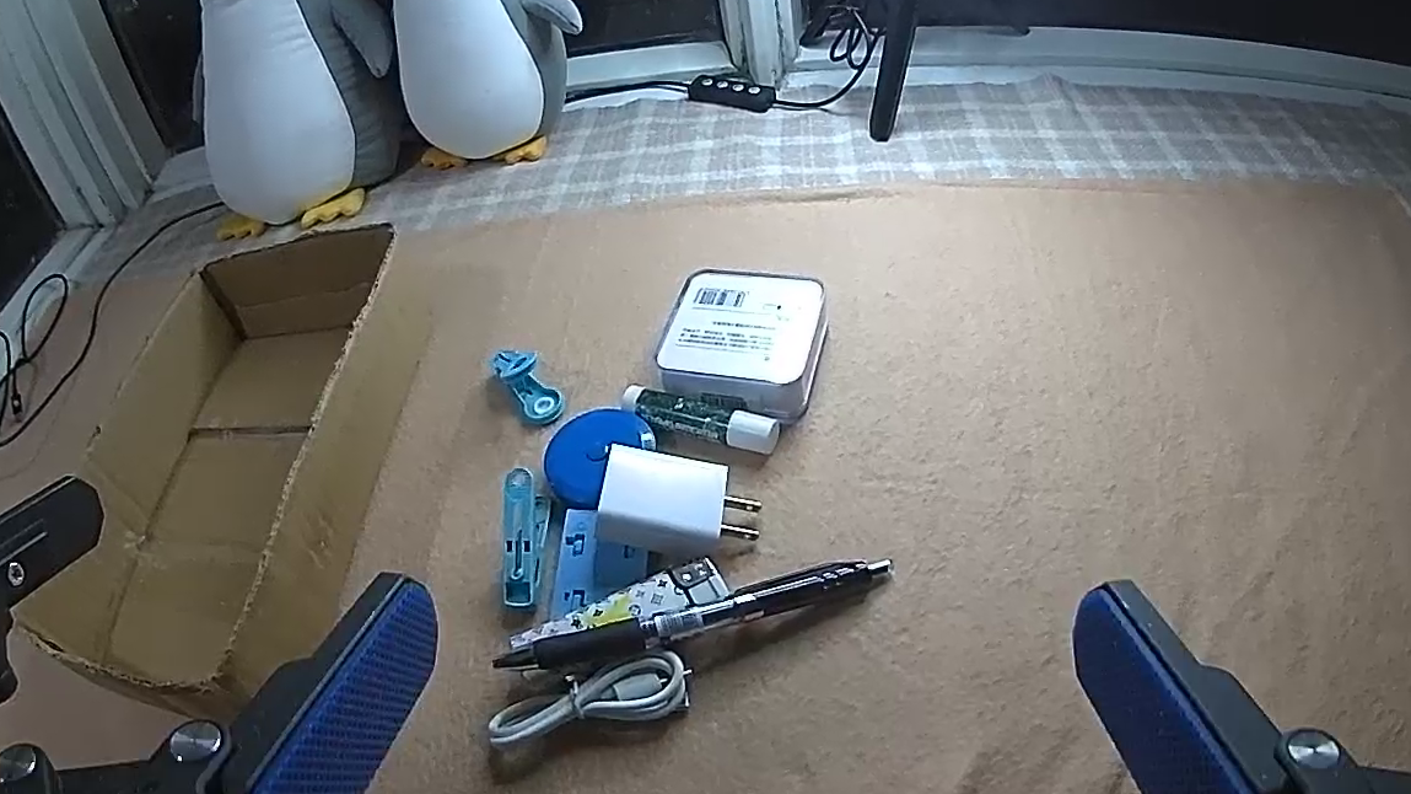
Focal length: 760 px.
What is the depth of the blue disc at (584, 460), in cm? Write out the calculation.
Physical span ≈ 5.0 cm
Opposite edges: (551, 493), (634, 413)
Apparent span = √((634 - 551)² + (493 - 413)²) = 115 px
Distance = focal length · physical span / apparent span = 760 · 5.0 / 115 = 33.0 cm
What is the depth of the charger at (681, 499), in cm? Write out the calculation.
Physical span ≈ 3.9 cm
Opposite edges: (670, 557), (689, 458)
Apparent span = √((689 - 670)² + (557 - 458)²) = 101 px
Distance = focal length · physical span / apparent span = 760 · 3.9 / 101 = 29.3 cm
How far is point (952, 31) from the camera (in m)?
0.57
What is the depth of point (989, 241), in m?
0.40
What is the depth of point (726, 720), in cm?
24.4
